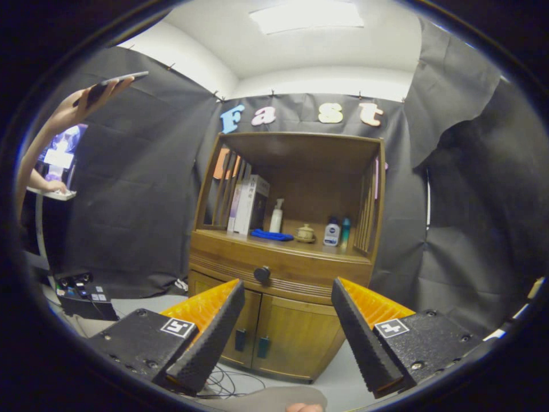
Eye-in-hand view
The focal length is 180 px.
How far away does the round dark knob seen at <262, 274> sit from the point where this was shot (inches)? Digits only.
17.0
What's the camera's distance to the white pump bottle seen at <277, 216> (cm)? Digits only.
80.4
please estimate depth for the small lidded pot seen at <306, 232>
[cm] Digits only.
72.7
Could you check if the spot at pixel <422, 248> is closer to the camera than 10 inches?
nope
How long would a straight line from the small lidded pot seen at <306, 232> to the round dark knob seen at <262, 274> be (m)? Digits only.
0.343
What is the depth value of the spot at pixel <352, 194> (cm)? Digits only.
76.9
